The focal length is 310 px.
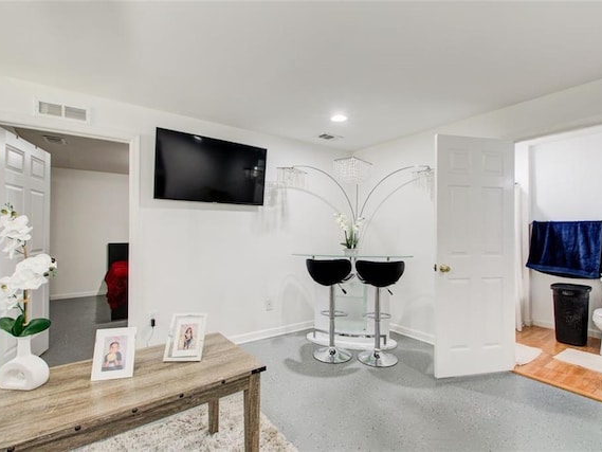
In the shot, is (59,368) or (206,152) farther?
(206,152)

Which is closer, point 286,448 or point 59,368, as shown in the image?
point 59,368

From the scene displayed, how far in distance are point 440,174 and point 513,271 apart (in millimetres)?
1133

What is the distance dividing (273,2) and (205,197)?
6.82 feet

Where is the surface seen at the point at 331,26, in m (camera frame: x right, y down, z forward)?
(0.17, -1.11, 1.74)

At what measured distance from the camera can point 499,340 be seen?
8.92 ft

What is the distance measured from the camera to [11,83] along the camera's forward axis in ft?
8.13

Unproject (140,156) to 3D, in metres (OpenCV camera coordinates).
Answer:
(-1.51, -0.66, 3.01)

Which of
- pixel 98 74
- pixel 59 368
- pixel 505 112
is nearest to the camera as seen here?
pixel 59 368

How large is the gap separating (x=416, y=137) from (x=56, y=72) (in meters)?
3.41

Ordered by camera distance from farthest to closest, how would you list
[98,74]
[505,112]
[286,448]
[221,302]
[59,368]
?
[221,302], [505,112], [98,74], [286,448], [59,368]

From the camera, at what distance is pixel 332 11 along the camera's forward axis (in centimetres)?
161

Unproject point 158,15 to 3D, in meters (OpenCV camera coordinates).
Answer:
(-0.76, -1.12, 1.70)

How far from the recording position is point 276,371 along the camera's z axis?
2805mm

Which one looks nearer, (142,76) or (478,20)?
(478,20)

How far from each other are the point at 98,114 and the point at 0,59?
679 mm

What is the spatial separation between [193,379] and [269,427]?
882mm

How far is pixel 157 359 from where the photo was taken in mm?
1620

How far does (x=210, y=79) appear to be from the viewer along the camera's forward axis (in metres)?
2.43

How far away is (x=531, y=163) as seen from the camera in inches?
160

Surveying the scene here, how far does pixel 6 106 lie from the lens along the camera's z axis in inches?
97.4

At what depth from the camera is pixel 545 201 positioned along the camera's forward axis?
3.93m

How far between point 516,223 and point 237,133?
3.61 metres
